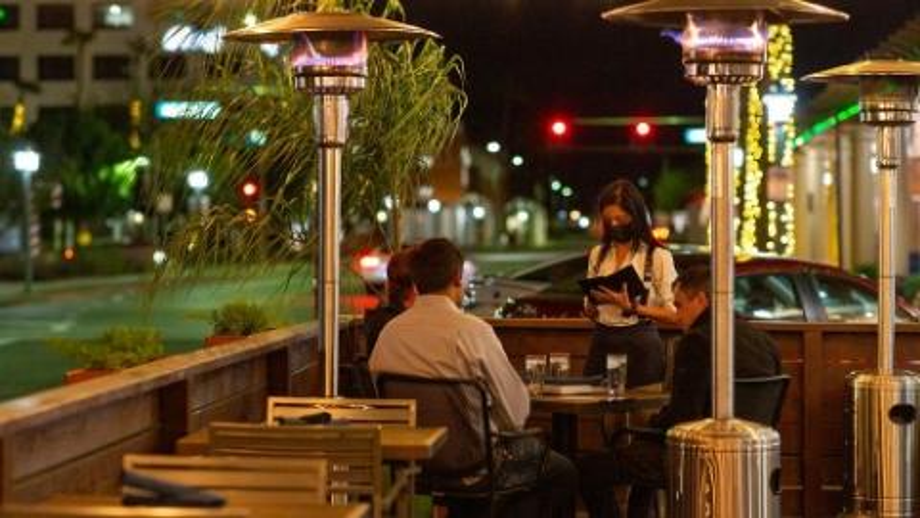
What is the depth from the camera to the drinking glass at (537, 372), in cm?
1330.0
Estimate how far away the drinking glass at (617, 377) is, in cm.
1304.6
